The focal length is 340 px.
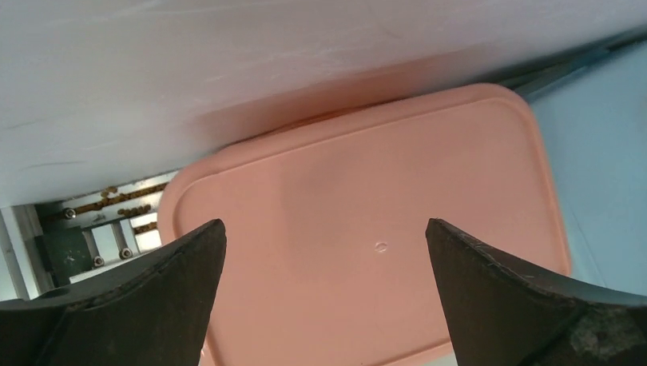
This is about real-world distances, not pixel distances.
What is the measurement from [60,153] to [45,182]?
0.10m

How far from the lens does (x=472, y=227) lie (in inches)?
8.05

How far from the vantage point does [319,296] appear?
0.647 feet

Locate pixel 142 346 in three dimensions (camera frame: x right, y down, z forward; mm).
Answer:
(-44, 40, 84)

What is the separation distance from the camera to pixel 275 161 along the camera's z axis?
0.20 meters

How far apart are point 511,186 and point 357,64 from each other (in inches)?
4.69

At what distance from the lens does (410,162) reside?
0.20m

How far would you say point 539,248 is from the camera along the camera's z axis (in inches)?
8.16

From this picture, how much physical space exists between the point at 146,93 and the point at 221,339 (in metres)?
0.14

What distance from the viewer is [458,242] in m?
0.11

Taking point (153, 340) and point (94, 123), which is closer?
point (153, 340)

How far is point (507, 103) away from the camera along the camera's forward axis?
20.9 centimetres

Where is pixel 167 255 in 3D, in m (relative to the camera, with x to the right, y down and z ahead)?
(-0.047, 0.022, 0.103)

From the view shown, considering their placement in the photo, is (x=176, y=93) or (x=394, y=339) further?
(x=394, y=339)

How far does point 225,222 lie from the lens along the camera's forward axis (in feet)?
0.64

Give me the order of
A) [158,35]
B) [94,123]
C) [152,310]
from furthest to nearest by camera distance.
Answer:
[94,123] > [158,35] > [152,310]

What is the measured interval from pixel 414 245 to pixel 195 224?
128 mm

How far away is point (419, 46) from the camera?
0.631 ft

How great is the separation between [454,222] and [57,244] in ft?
1.27

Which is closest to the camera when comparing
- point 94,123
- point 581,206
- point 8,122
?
point 8,122

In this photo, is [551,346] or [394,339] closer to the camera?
[551,346]

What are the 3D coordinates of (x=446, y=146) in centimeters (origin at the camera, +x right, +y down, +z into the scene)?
(7.4, -2.2, 20.5)

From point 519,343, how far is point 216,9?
0.401ft
